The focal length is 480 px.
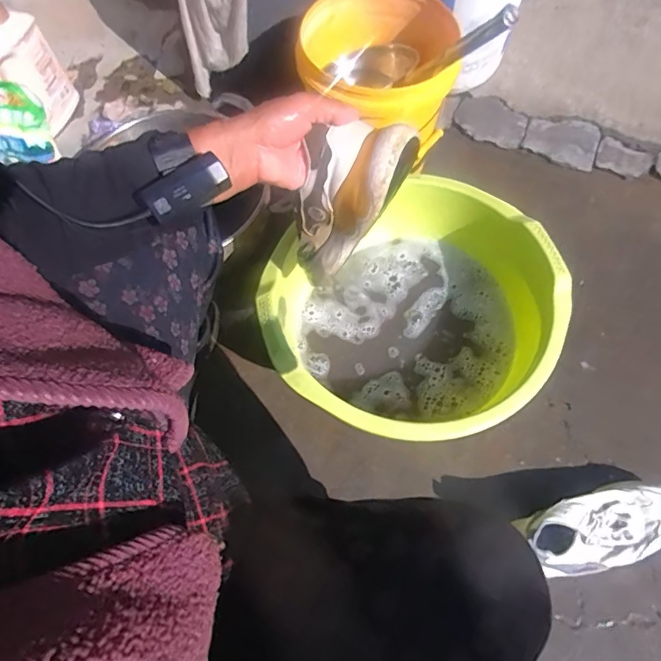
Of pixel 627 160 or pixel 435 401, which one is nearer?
pixel 435 401

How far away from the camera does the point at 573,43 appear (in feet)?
3.619

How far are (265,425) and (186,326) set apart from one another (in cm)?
31.9

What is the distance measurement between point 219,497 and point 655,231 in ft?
3.054

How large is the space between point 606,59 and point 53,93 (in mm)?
1194

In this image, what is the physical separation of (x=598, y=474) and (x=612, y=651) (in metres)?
0.236

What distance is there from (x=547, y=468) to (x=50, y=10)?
158.2cm

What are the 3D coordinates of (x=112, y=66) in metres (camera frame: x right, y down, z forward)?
(-0.518, -0.627, 1.147)

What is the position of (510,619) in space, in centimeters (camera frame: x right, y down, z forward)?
(10.6, 17.0, 28.4)

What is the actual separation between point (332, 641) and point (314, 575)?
43mm

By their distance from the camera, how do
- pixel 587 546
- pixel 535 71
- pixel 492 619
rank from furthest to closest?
pixel 535 71 > pixel 587 546 > pixel 492 619

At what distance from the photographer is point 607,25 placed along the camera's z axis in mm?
1170

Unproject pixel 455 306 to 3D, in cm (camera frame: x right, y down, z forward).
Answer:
(20.7, -4.0, 79.5)

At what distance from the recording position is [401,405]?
2.317 ft

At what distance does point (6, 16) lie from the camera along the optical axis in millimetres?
888

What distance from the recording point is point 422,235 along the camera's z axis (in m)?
0.832

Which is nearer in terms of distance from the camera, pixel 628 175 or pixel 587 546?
pixel 587 546

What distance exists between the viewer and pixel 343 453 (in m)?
0.771

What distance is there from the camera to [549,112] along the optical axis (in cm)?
107.1

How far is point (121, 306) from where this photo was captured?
1.545 ft

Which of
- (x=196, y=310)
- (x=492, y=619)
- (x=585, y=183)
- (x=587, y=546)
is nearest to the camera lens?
(x=492, y=619)

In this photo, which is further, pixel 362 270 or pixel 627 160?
pixel 627 160

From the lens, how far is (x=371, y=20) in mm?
902
